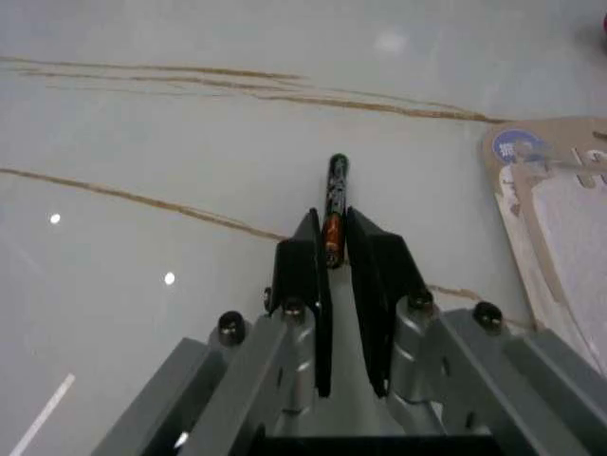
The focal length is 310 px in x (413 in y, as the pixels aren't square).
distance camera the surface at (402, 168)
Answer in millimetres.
I'd estimate 151 millimetres.
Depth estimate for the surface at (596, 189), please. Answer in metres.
Its depth is about 0.135 metres.
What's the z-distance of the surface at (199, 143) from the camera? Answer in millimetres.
Estimated at 162 millimetres.
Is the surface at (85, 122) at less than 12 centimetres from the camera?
Nope
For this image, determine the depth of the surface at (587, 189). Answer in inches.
The camera is 5.3 inches from the surface at (587, 189).
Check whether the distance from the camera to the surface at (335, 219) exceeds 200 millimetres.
Nope
